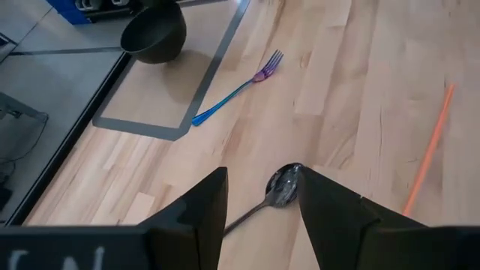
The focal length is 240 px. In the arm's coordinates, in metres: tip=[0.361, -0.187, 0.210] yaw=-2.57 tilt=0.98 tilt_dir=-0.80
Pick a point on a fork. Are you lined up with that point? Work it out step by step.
Fork: at (265, 72)
Going straight down, the gripper lands at: (307, 255)
Gap right in the image ~ -0.025 m
Gap up in the image ~ 0.303 m
Image right, in the arm's axes = (cos(yaw), sin(yaw)) = (cos(-2.57), sin(-2.57)) = (-0.841, -0.541)
Image up, in the arm's axes = (-sin(yaw), cos(yaw)) = (0.541, -0.841)
Move = gap right * image right + gap up * image up = -0.025 * (-0.841, -0.541) + 0.303 * (0.541, -0.841) = (0.185, -0.241) m
New position = tip + move = (0.361, -0.187) + (0.185, -0.241) = (0.546, -0.428) m
Length of the move = sqrt(0.185**2 + (-0.241)**2) = 0.304 m
Lined up (within 0.02 m)? 0.304 >= 0.02, so no
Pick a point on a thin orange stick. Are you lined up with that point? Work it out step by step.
Thin orange stick: at (425, 163)
Going straight down, the gripper lands at: (307, 255)
Gap right in the image ~ 0.153 m
Gap up in the image ~ 0.087 m
Image right, in the arm's axes = (cos(yaw), sin(yaw)) = (cos(-2.57), sin(-2.57)) = (-0.841, -0.541)
Image up, in the arm's axes = (-sin(yaw), cos(yaw)) = (0.541, -0.841)
Move = gap right * image right + gap up * image up = 0.153 * (-0.841, -0.541) + 0.087 * (0.541, -0.841) = (-0.082, -0.156) m
New position = tip + move = (0.361, -0.187) + (-0.082, -0.156) = (0.279, -0.343) m
Length of the move = sqrt((-0.082)**2 + (-0.156)**2) = 0.176 m
Lined up (within 0.02 m)? 0.176 >= 0.02, so no
